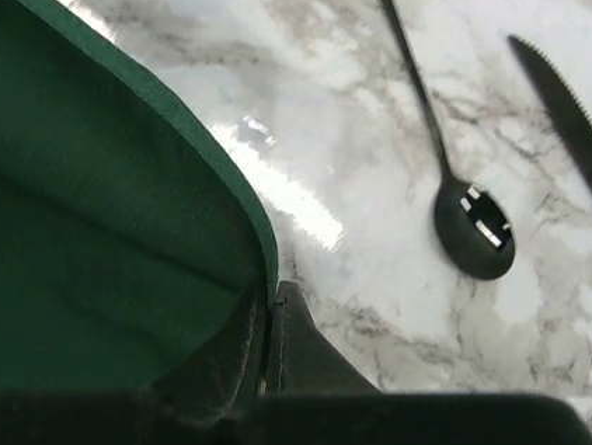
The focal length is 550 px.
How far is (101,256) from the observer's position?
218 mm

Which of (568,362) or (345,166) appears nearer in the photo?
(345,166)

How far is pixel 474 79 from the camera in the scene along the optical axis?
0.28 m

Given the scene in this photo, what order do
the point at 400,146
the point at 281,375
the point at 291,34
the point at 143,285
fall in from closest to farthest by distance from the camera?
the point at 281,375, the point at 143,285, the point at 291,34, the point at 400,146

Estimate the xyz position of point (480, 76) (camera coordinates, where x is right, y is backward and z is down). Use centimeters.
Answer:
(9.6, -28.5, -7.6)

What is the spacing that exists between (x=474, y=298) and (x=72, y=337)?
20.8 cm

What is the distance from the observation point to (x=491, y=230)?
277 mm

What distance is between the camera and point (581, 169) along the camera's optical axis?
0.31 meters

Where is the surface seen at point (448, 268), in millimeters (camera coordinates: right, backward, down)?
(83, -300, 25)

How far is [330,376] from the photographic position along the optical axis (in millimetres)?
84

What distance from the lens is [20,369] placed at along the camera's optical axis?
232 mm

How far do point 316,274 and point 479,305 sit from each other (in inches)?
3.83

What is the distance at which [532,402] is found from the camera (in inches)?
1.33

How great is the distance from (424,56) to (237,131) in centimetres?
10.2

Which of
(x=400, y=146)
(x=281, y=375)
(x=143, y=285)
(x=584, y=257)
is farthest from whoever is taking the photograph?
(x=584, y=257)

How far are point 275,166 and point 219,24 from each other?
0.07 metres

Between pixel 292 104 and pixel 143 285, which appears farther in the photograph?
pixel 292 104

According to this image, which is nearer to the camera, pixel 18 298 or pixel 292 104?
pixel 18 298

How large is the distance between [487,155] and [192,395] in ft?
0.83

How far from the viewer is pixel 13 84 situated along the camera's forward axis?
0.19 meters

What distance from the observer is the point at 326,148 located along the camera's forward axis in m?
0.28

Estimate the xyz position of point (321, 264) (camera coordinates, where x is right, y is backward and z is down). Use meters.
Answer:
(0.013, -0.285, 0.022)

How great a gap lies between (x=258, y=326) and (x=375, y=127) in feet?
0.62
